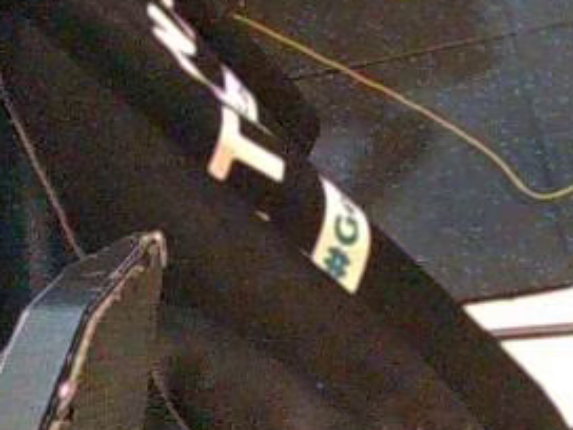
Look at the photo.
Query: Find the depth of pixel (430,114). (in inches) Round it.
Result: Looks like 45 inches.
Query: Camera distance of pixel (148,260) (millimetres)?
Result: 109 millimetres or so.
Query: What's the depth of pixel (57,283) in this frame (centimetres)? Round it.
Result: I'd estimate 10 centimetres.
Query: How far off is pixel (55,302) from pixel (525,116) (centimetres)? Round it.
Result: My estimate is 106 centimetres.
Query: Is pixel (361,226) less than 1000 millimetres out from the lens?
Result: Yep
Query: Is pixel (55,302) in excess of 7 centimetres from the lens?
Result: Yep
